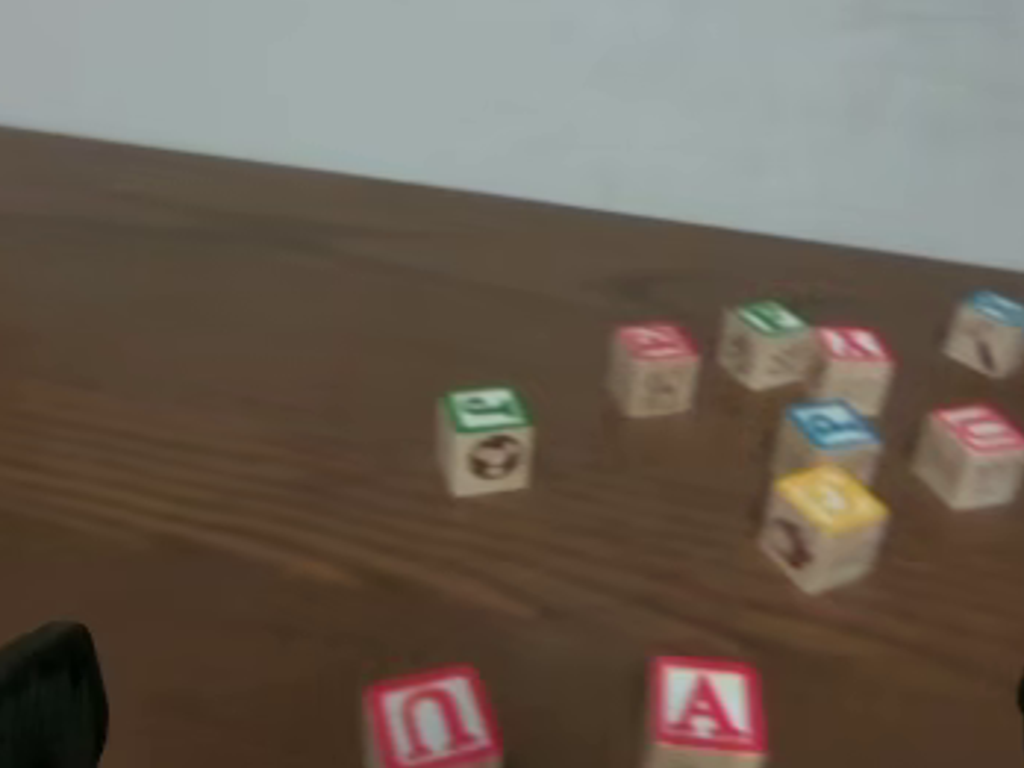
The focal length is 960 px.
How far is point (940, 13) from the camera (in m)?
0.54
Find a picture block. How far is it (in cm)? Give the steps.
Location: (486, 436)
Opposite edges: (486, 389), (486, 492)
Size in pixels = 492 - 389 = 103 px
Physical size: about 4.0 cm
Distance from the camera = focal length * physical size / size in pixels = 960 * 4.0 / 103 = 37.3 cm
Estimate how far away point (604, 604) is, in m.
0.33
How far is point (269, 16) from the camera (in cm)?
60.4
